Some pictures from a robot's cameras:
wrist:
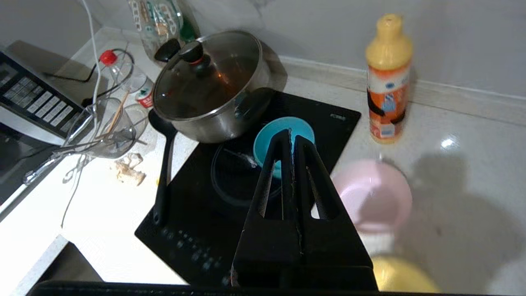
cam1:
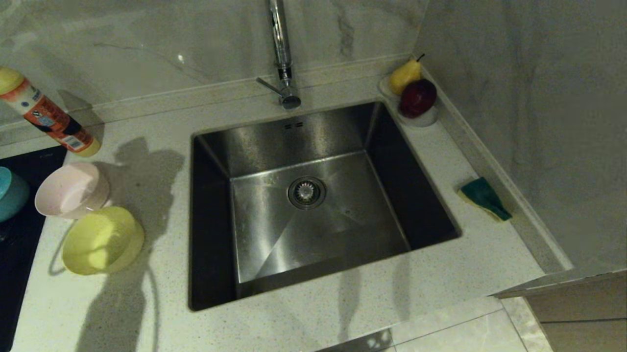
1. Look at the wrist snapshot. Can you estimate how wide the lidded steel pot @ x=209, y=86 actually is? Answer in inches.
9.4 inches
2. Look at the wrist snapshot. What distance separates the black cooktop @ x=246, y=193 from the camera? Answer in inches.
20.0 inches
